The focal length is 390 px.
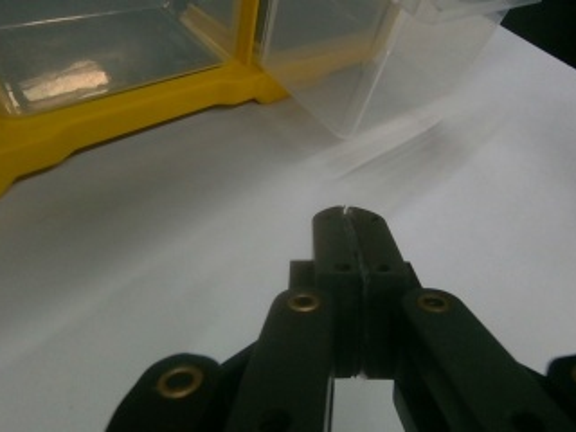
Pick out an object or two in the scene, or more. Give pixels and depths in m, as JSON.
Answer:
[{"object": "drawer", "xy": [377, 71], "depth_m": 0.166}]

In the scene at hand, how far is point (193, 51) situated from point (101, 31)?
0.043 meters

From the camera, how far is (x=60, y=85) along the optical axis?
0.549 feet

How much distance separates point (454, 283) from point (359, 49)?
0.391 ft

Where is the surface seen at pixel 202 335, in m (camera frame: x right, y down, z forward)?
(-0.032, 0.045, 0.148)

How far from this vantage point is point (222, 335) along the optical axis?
15.0cm

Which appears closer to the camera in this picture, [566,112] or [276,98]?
[276,98]

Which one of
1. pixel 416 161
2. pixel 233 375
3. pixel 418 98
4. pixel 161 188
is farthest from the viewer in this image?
pixel 416 161

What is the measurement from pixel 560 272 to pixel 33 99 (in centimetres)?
27.2

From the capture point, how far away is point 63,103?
0.168 metres

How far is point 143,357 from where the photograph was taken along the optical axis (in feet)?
0.457

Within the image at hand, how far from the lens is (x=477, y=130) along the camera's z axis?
0.280 m

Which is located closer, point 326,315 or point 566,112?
point 326,315

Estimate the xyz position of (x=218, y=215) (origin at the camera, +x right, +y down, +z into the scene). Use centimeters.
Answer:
(-3.2, 0.0, 18.4)

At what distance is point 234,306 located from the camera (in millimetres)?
158

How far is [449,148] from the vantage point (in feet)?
0.847

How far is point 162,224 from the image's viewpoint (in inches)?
6.87

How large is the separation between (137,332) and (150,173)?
0.078 metres
